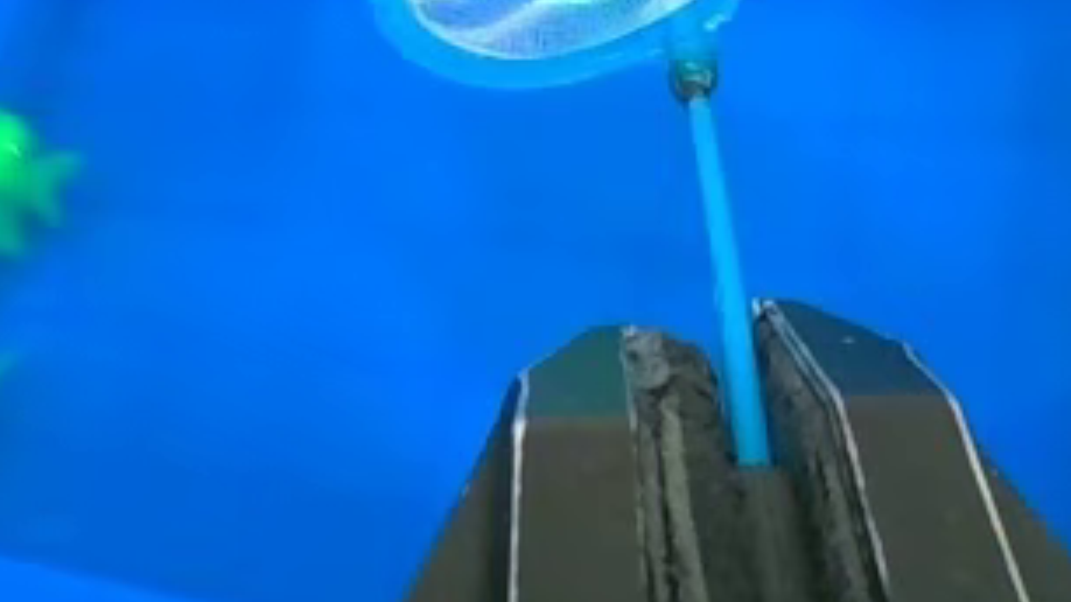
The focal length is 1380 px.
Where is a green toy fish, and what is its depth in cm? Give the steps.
Position in the image: (12, 173)
Endpoints: (14, 252), (19, 115)
Apparent span = sqrt((19 - 14)^2 + (252 - 115)^2) = 137 px
Real span ≈ 3.2 cm
Distance from the camera = focal length * real span / apparent span = 1380 * 3.2 / 137 = 32.2 cm
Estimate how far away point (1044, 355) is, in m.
0.22
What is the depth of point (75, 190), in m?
0.32
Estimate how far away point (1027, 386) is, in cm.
21.8
